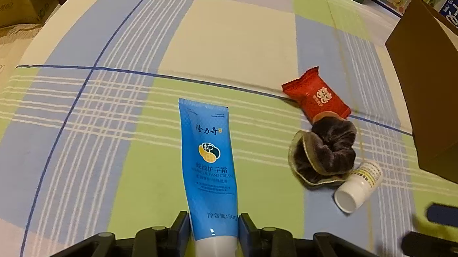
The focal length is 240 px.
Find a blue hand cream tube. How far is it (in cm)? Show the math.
Location: (207, 162)
Edges: (185, 187), (235, 182)
Apparent size = √((235 − 185)² + (187 − 182)²) = 50 px
Actual size ≈ 3.2 cm
Distance = focal length × actual size ÷ apparent size = 240 × 3.2 ÷ 50 = 15.4 cm
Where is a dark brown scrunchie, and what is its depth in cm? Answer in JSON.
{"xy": [322, 156], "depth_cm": 17.0}
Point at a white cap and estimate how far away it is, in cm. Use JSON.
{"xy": [214, 252], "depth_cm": 13.3}
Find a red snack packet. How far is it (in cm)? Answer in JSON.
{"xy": [313, 94], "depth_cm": 21.0}
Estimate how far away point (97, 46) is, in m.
0.23
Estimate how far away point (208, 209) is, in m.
0.14
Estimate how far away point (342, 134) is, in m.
0.18
